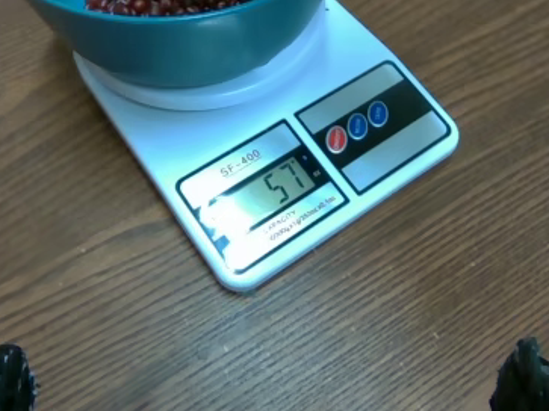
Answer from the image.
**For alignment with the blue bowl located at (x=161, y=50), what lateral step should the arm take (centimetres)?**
Roughly 4.3 cm to the left.

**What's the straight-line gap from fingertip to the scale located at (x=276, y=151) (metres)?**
It's 0.165 m.

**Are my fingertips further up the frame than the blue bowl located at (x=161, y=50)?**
No.

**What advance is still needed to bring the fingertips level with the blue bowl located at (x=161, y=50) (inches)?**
5.0 in along the approach axis.

